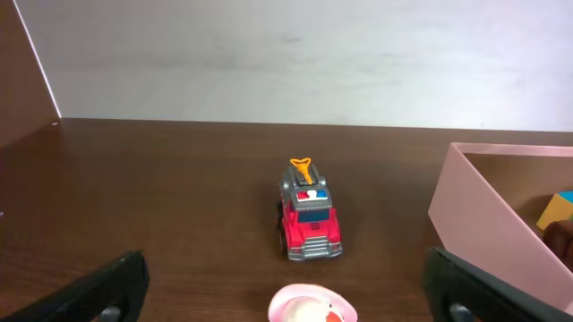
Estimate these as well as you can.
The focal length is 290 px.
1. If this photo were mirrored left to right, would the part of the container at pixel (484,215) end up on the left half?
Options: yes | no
yes
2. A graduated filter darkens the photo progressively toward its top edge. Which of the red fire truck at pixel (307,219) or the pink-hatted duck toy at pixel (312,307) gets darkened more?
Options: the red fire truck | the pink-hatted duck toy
the red fire truck
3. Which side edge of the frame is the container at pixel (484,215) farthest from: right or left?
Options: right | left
left
